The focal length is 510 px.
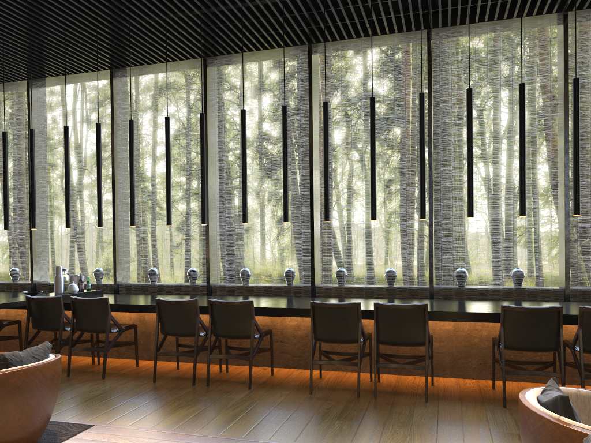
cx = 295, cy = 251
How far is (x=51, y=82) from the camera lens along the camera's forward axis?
7.84 metres

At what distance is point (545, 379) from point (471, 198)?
1845 millimetres

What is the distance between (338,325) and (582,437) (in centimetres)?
267

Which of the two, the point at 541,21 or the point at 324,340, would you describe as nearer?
the point at 324,340

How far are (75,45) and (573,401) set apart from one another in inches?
266

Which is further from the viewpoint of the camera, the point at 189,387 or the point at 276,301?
the point at 276,301

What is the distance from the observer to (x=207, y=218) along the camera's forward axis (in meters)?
7.07

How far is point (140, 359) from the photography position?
19.8 feet

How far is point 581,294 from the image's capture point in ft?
19.2

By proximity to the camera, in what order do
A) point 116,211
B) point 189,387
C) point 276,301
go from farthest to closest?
point 116,211 → point 276,301 → point 189,387

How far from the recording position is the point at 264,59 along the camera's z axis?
270 inches

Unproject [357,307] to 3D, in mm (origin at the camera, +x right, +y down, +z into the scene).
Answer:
(550, 491, 4526)

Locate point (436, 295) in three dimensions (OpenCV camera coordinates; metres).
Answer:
(1.74, 0.54, 6.30)

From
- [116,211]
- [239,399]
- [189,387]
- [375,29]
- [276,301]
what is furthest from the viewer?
[116,211]

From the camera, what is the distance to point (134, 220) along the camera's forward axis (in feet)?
19.9

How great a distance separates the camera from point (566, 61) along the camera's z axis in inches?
228

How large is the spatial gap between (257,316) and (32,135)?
3.73 metres

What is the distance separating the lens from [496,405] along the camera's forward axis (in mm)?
4185

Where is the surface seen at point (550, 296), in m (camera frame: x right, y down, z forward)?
(2.96, 0.52, 5.93)

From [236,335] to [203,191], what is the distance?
180 centimetres

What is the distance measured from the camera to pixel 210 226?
7.11 meters

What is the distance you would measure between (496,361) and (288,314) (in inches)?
78.2

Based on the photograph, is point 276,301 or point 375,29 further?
point 375,29
